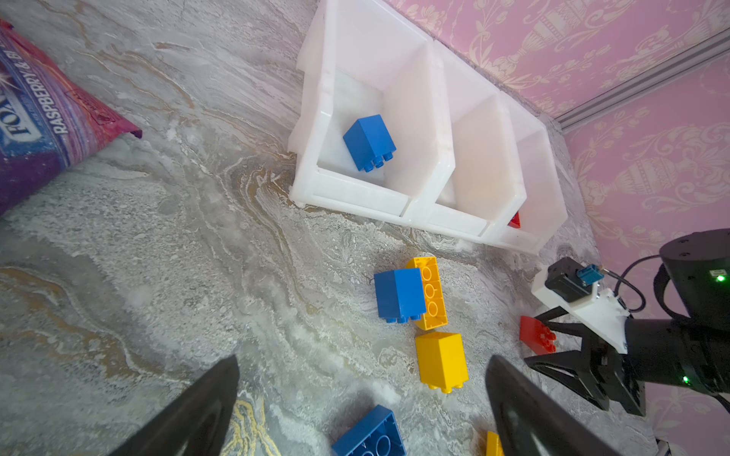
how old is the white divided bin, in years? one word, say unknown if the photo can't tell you Unknown
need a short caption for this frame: Sorting toy bricks on a marbled tabletop
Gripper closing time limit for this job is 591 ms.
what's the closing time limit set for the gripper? The gripper closing time limit is 591 ms.
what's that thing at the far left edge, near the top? It's a shiny purple and pink bag with "raspberry" printed on it.
Could you check if the yellow cube seen at (443, 361) is closer to the camera than 10 centimetres? No.
